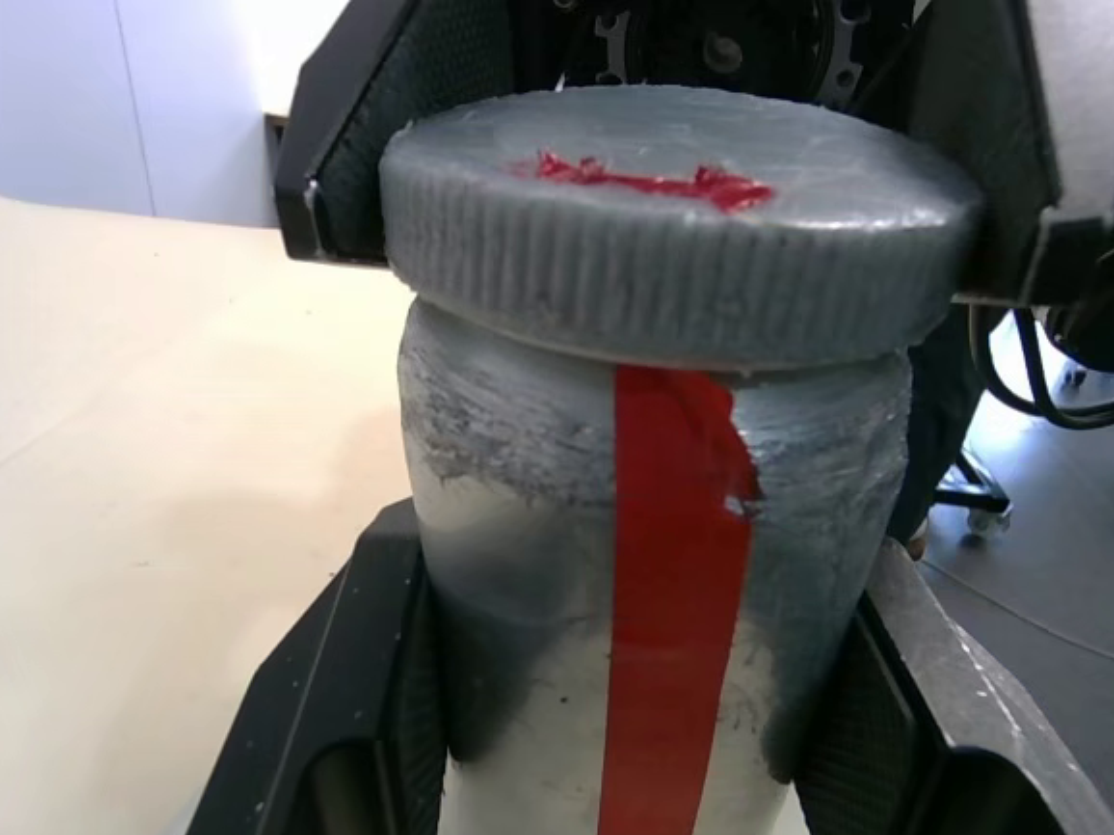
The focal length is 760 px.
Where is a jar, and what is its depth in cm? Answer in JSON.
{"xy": [652, 637], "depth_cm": 6.0}
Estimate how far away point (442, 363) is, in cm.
6.0
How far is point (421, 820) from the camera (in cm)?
6.9
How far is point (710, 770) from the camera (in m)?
0.069
